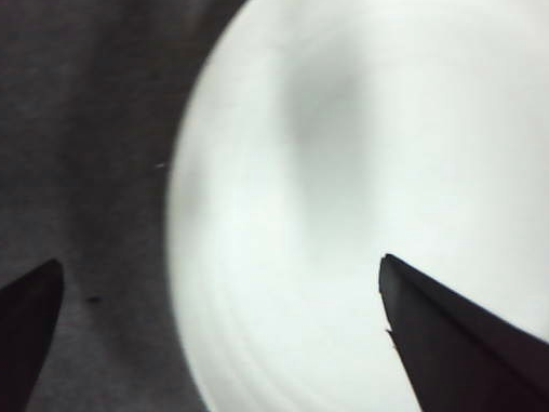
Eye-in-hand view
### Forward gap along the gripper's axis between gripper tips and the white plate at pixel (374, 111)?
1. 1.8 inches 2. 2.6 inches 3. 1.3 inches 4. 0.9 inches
2. 2.6 inches

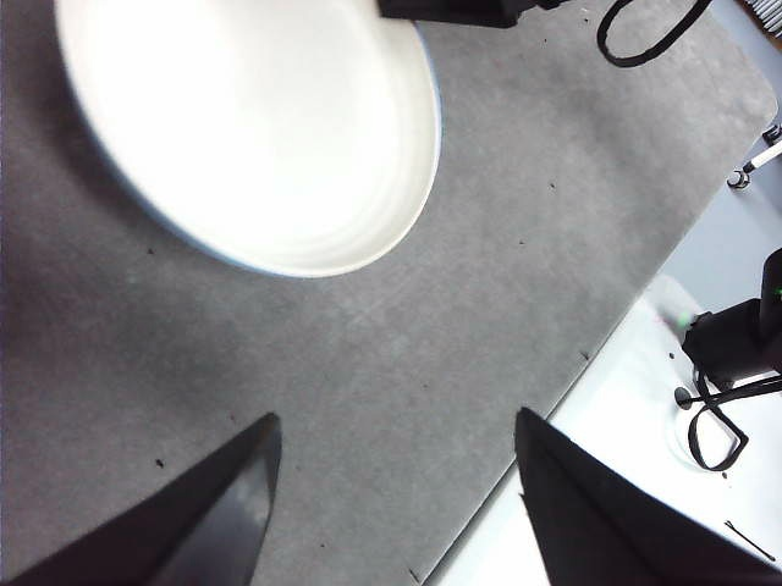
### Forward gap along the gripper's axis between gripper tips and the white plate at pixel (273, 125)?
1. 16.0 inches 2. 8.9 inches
2. 8.9 inches

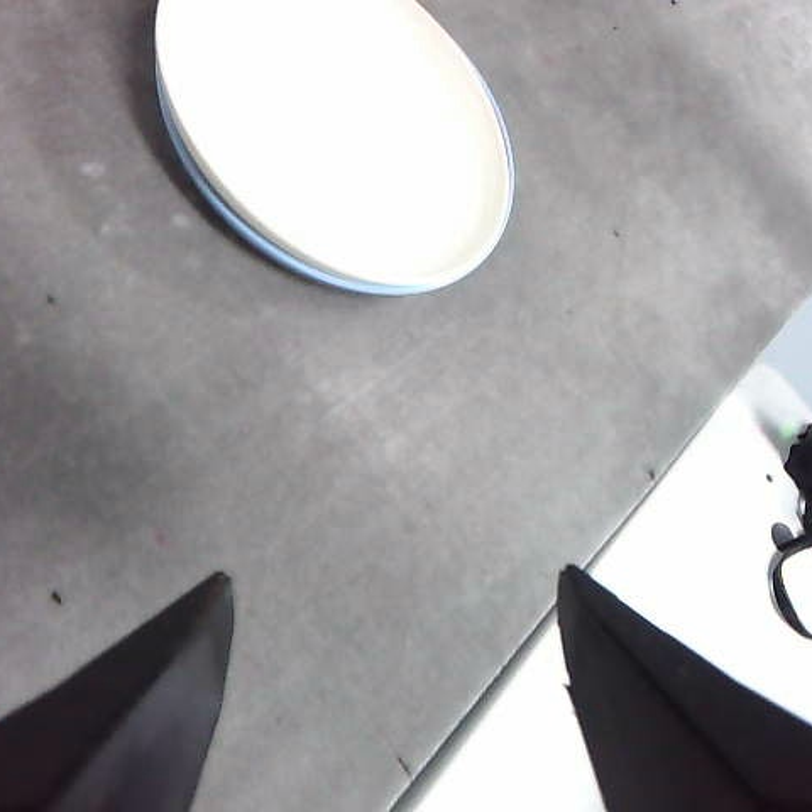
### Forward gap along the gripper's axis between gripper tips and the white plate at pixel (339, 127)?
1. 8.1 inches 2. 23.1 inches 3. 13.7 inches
3. 13.7 inches

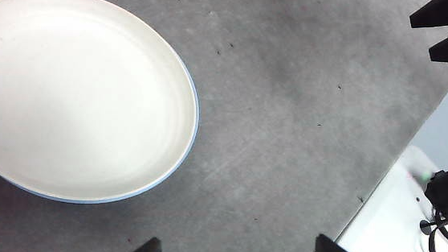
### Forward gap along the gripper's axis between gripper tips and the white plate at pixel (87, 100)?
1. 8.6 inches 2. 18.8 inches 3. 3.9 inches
1. 8.6 inches

